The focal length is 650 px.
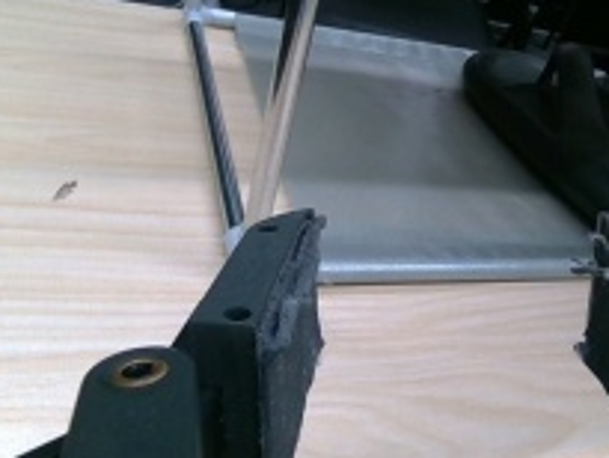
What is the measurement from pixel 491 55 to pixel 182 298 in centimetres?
33.5

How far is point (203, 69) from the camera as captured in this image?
1.300ft

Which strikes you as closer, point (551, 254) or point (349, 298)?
point (349, 298)

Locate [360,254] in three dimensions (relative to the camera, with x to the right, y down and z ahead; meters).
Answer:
(0.026, 0.011, 0.293)

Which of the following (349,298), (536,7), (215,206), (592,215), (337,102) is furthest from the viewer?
(536,7)

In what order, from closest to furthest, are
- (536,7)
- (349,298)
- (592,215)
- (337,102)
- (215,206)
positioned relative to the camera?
(349,298) < (215,206) < (592,215) < (337,102) < (536,7)

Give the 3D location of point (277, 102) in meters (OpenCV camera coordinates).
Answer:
(-0.008, -0.042, 0.220)

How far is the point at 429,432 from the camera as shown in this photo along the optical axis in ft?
0.75

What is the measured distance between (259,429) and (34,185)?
0.816ft

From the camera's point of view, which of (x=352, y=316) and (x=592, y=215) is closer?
(x=352, y=316)

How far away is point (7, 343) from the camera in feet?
0.76

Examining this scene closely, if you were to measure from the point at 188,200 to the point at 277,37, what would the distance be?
0.641 feet

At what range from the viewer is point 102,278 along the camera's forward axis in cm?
26.2

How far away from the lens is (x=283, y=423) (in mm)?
82

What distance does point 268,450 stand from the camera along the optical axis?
0.08 m

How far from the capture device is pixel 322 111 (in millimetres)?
392

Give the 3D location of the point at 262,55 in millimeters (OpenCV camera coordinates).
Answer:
(-26, -114, 434)

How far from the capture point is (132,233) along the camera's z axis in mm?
284

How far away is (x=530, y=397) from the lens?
0.25 m

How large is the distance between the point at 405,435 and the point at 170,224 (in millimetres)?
137

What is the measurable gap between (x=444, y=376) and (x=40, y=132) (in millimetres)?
221

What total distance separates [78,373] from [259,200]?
3.31 inches
